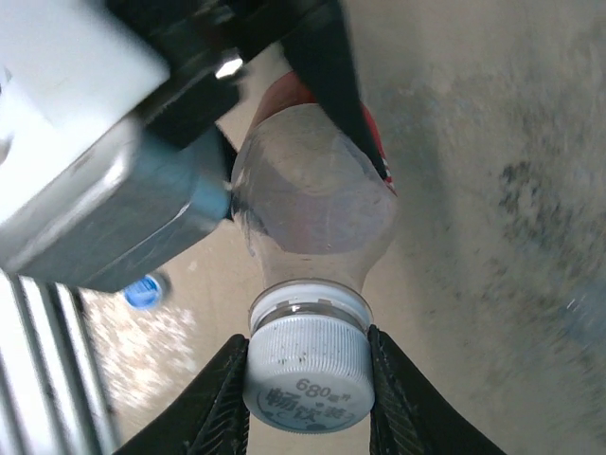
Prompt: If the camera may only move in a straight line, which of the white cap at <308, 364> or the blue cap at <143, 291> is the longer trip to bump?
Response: the blue cap

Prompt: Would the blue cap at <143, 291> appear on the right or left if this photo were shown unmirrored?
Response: left

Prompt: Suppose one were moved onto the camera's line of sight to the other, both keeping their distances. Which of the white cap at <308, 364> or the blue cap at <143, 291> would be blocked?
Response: the blue cap

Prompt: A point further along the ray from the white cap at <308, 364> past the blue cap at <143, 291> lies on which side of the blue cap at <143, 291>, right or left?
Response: left

